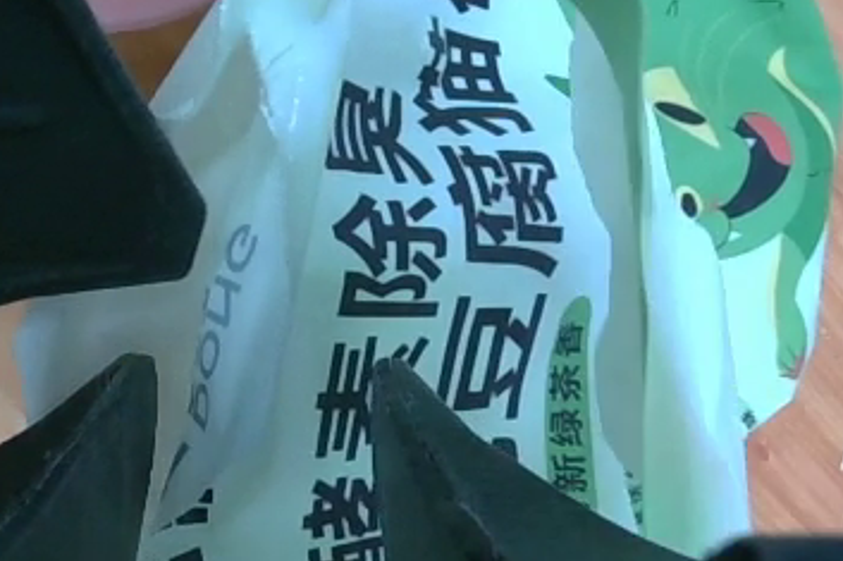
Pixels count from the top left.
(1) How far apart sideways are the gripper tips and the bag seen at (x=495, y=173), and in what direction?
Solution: right: 4.4cm
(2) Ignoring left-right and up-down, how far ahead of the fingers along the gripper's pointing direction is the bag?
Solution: 4.8cm
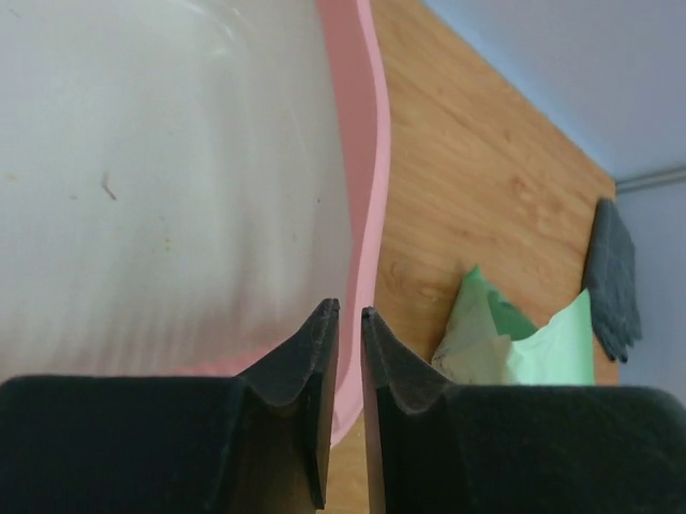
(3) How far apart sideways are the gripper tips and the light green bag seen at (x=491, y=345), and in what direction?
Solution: right: 10.5cm
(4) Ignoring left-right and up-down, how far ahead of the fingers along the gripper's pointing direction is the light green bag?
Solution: 7.3cm
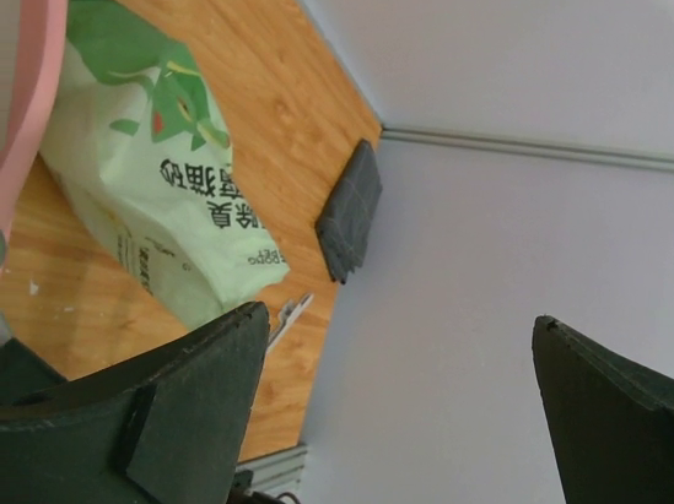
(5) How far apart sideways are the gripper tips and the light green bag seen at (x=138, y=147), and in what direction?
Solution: left: 19.5cm
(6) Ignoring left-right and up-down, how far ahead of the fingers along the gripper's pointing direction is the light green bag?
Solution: 19.6cm
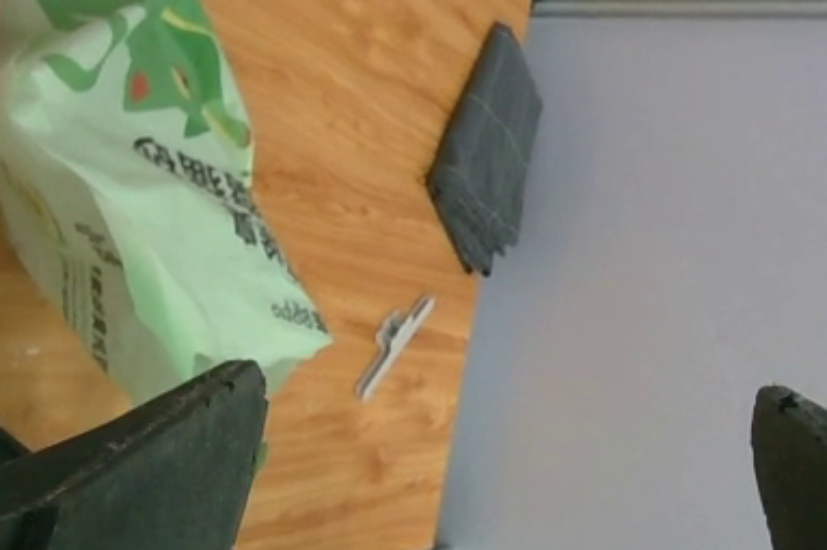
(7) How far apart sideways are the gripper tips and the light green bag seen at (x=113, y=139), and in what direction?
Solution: left: 19.1cm
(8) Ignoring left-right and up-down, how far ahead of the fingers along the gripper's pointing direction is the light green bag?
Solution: 21.7cm
